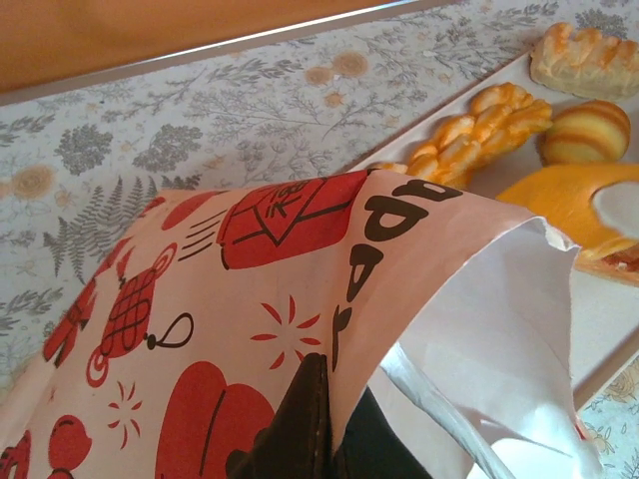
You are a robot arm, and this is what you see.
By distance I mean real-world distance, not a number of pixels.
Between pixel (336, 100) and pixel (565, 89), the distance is 24 centimetres.
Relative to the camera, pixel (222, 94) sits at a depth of 43 centimetres.
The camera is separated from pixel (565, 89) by 41 centimetres.
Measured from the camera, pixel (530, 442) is 16 centimetres away.
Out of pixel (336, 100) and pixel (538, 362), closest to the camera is pixel (538, 362).
